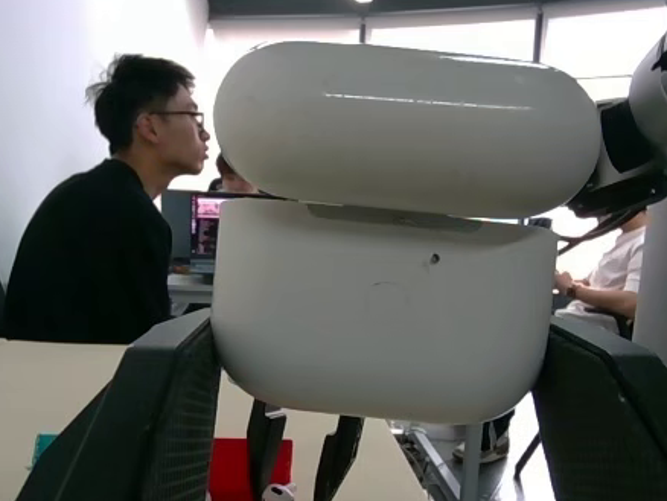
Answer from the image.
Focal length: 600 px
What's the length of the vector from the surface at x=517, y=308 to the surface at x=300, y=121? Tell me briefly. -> It comes to 40 millimeters.
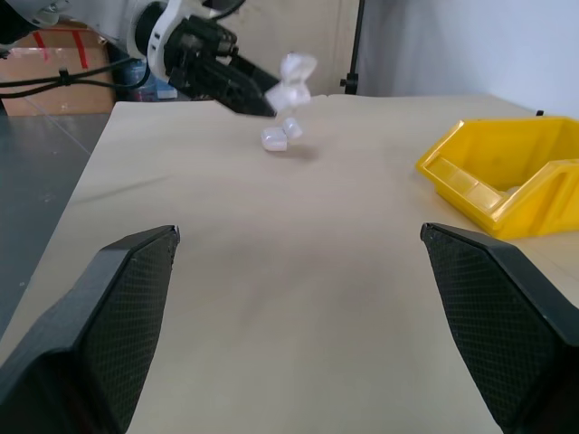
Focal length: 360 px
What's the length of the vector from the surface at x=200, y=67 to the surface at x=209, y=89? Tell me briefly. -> It comes to 18 millimeters.
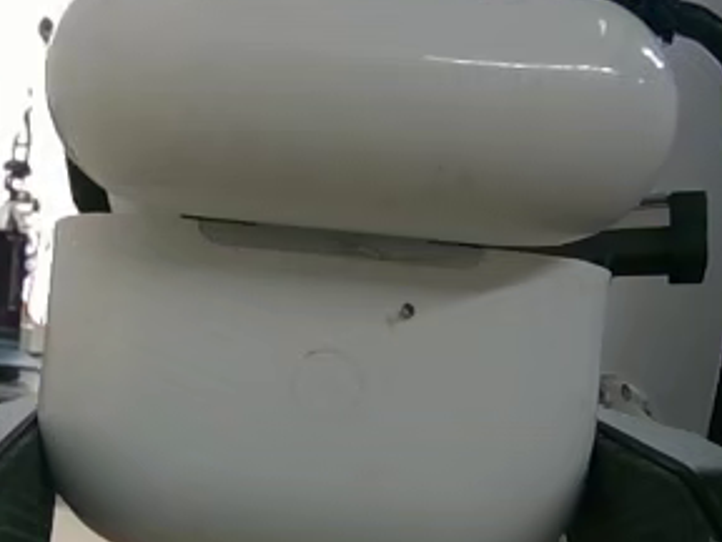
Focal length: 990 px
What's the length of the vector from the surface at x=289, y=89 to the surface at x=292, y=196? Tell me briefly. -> It comes to 9 millimeters.
